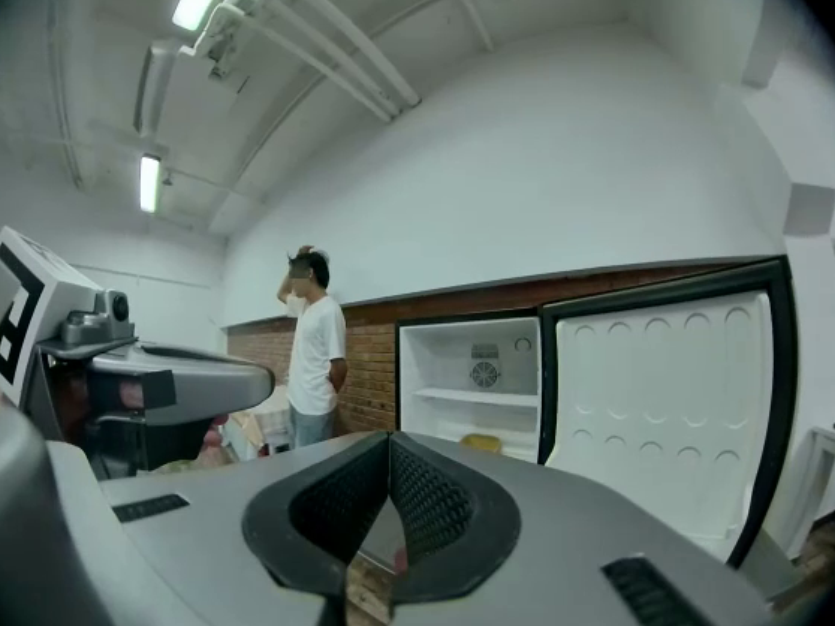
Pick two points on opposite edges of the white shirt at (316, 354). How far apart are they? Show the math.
Real size: about 61.5 cm
Opposite edges: (316, 301), (316, 414)
Apparent size = 414 - 301 = 113 px
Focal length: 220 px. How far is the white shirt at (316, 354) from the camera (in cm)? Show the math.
Depth = focal length * real size / apparent size = 220 * 61.5 / 113 = 119.7 cm
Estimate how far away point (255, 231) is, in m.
2.505
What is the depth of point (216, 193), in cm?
235.5
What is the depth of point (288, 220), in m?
1.999
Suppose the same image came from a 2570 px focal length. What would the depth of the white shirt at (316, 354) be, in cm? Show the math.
Depth = focal length * real size / apparent size = 2570 * 61.5 / 113 = 1398.7 cm
